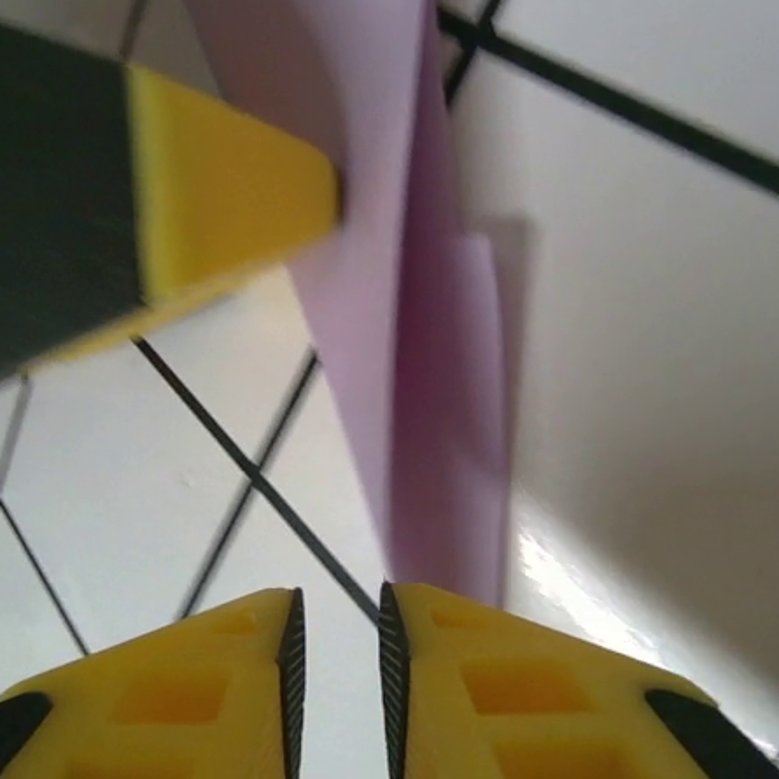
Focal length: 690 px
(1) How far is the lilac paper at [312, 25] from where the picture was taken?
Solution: about 0.139 m
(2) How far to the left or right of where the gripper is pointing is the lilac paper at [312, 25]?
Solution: left by 0.006 m
